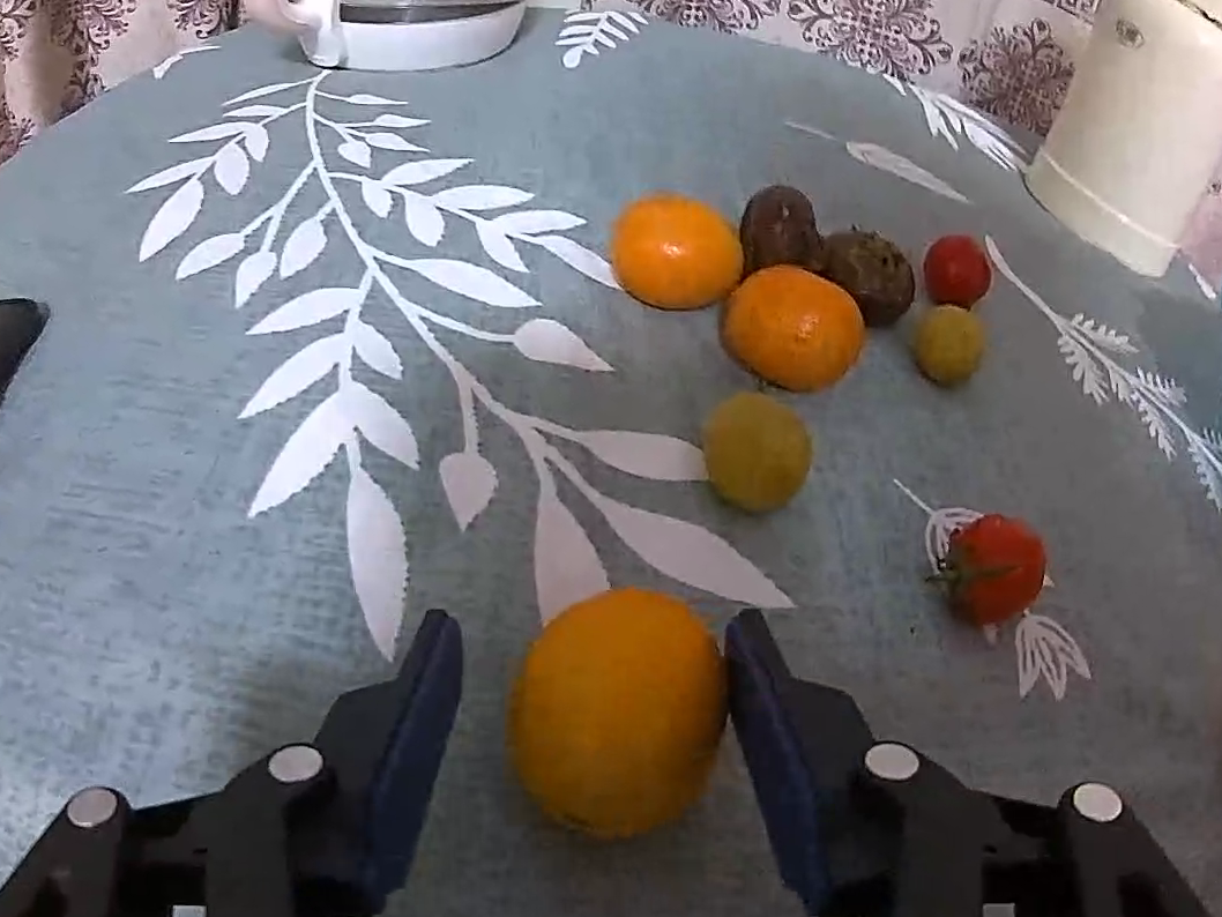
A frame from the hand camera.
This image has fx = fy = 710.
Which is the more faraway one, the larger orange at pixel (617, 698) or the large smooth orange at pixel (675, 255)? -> large smooth orange
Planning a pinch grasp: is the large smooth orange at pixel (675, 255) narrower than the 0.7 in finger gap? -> no
